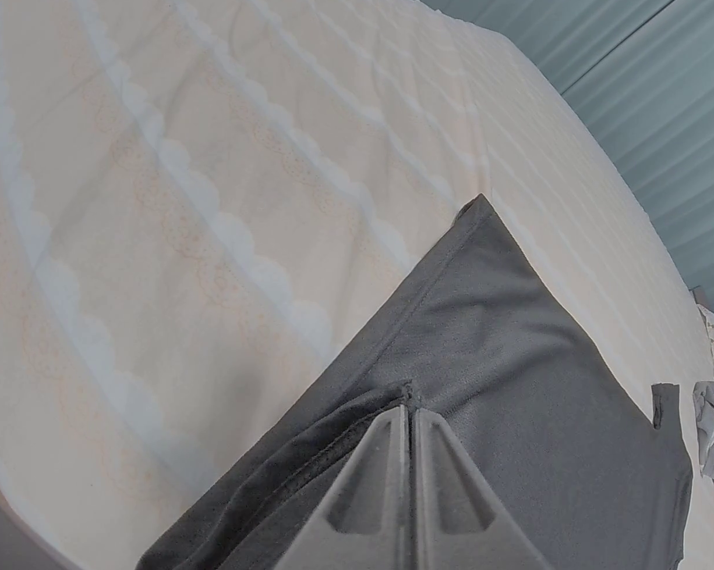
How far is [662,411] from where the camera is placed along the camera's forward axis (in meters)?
0.27

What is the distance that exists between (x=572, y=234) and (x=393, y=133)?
0.904ft

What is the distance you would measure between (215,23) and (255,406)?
281 mm

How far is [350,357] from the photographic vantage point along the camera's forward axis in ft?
0.48

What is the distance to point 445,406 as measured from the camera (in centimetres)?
14.7

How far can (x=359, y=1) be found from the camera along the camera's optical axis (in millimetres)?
327

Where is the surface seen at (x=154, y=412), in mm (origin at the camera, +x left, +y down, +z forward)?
(80, 49, 104)

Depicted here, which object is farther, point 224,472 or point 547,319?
point 547,319

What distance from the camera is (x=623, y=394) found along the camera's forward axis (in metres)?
0.24

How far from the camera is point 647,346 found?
0.33m

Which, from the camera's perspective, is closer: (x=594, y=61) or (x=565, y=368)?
(x=565, y=368)

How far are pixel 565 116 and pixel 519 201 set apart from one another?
27.41 inches

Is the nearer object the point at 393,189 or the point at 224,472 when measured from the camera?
the point at 224,472

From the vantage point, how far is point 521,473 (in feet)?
0.51

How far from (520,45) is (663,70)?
676 mm

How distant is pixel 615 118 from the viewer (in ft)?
2.99

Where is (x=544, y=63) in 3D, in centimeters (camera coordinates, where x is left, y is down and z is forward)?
(-83.1, -103.2, 100.2)

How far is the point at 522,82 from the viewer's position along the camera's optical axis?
1.858 feet

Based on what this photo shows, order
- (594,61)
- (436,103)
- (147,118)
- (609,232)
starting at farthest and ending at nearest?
1. (594,61)
2. (609,232)
3. (436,103)
4. (147,118)

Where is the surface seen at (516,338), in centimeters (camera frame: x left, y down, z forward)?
(-11.0, 3.9, 19.1)

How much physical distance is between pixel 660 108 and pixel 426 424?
5.340 feet

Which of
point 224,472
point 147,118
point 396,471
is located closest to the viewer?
point 396,471

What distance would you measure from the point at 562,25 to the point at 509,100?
3.672 ft
